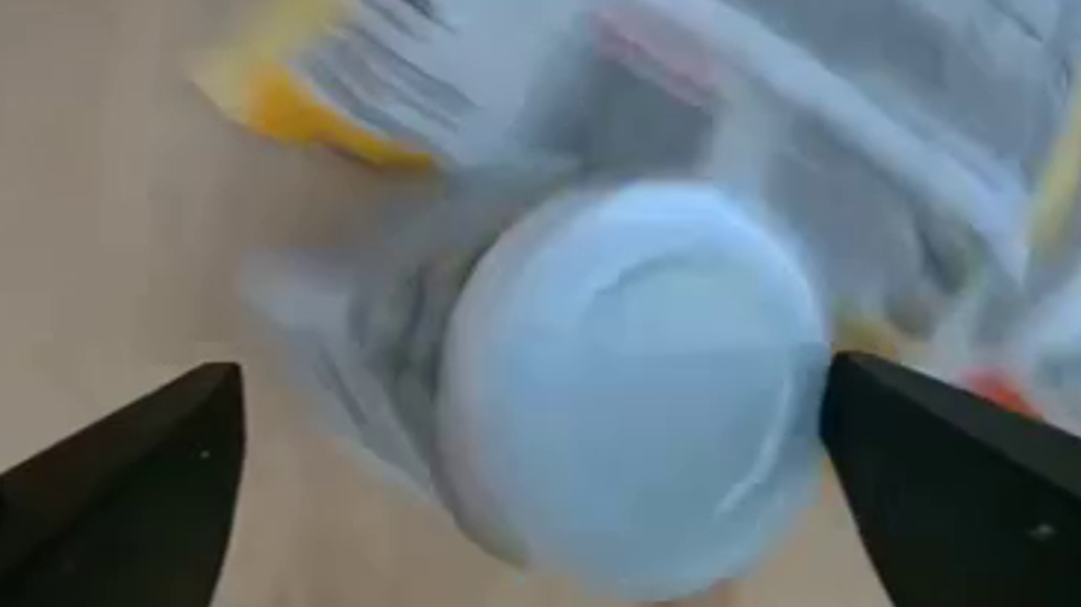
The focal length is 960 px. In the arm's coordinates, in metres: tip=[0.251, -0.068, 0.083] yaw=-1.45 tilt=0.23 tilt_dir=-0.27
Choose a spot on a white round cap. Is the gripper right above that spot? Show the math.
White round cap: at (640, 384)
Going straight down, the gripper lands at: (525, 387)
Error right in the picture ≈ 0.011 m
Error up in the picture ≈ 0.003 m
Picture right, in the arm's axes = (cos(yaw), sin(yaw)) = (cos(-1.45), sin(-1.45)) = (0.121, -0.993)
Picture up, in the arm's axes = (-sin(yaw), cos(yaw)) = (0.993, 0.121)
Move = error right · picture right + error up · picture up = 0.011 · (0.121, -0.993) + 0.003 · (0.993, 0.121) = (0.004, -0.011) m
Target = tip + move = (0.251, -0.068) + (0.004, -0.011) = (0.255, -0.079) m
Length of the move = √(0.004² + (-0.011)²) = 0.012 m
Lined up (within 0.02 m)? 0.012 < 0.02, so yes
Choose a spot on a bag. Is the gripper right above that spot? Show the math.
Bag: at (873, 63)
Going straight down, the gripper lands at: (525, 387)
Error right in the picture ≈ 0.063 m
Error up in the picture ≈ 0.039 m
Picture right, in the arm's axes = (cos(yaw), sin(yaw)) = (cos(-1.45), sin(-1.45)) = (0.121, -0.993)
Picture up, in the arm's axes = (-sin(yaw), cos(yaw)) = (0.993, 0.121)
Move = error right · picture right + error up · picture up = 0.063 · (0.121, -0.993) + 0.039 · (0.993, 0.121) = (0.046, -0.058) m
Target = tip + move = (0.251, -0.068) + (0.046, -0.058) = (0.297, -0.126) m
Length of the move = √(0.046² + (-0.058)²) = 0.074 m
Lined up (within 0.02 m)? 0.074 ≥ 0.02, so no
